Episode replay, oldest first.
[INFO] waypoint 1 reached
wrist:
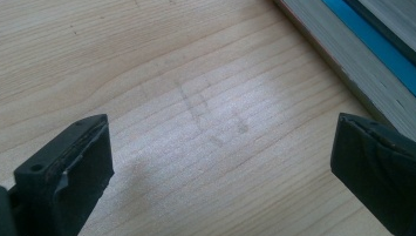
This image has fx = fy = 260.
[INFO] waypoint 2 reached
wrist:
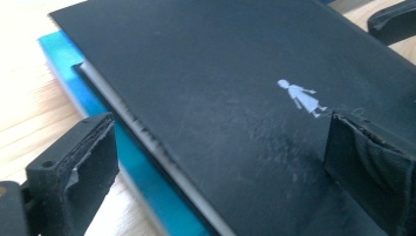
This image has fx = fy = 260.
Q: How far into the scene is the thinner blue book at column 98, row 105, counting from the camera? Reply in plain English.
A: Its depth is about 13.6 centimetres.
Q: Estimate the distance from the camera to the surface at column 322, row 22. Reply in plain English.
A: Close to 14.6 centimetres.
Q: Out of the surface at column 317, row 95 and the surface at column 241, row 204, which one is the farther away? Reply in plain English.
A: The surface at column 317, row 95 is deeper.
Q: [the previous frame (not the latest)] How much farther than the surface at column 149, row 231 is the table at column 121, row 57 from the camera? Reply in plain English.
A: by 2.8 centimetres
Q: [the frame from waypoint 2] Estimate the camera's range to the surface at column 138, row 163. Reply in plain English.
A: 12.5 centimetres or so.
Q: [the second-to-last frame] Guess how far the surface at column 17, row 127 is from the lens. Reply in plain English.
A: About 12.7 centimetres.
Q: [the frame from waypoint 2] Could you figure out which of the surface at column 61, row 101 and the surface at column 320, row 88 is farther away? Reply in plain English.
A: The more distant is the surface at column 61, row 101.
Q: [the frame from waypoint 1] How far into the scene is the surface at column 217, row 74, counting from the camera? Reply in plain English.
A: Approximately 14.9 centimetres.
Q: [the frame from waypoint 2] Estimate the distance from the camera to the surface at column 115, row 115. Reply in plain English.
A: It's about 13.1 centimetres away.
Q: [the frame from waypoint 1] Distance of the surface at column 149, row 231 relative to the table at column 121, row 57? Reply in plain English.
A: 9.5 centimetres
